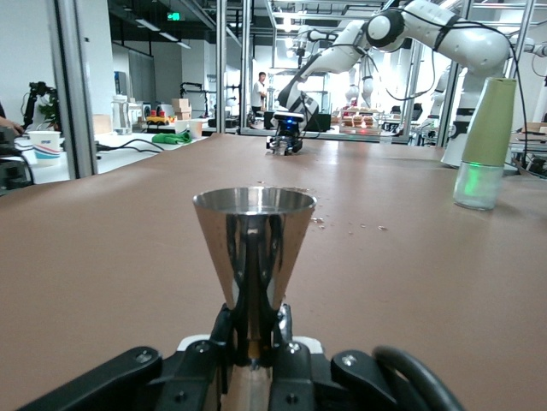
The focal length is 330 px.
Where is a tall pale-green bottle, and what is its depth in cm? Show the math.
Pixel: (477, 187)
Edges: (472, 208), (504, 78)
Size in the image = √((504 - 472)² + (208 - 78)²) = 134 px
Physical size ≈ 23.0 cm
Depth = focal length × physical size / size in the image = 330 × 23.0 / 134 = 56.6 cm
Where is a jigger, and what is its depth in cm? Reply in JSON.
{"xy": [253, 226], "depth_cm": 11.6}
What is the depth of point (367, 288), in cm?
32.6
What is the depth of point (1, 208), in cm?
48.7
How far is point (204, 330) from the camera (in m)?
0.253
